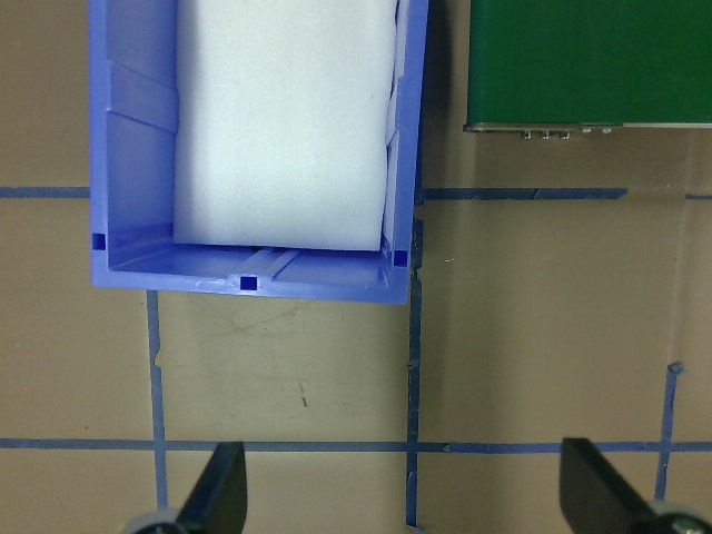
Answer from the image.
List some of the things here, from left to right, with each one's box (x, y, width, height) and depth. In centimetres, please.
1. blue plastic bin: [89, 0, 339, 304], 34.7 cm
2. white foam sheet: [174, 0, 222, 250], 41.6 cm

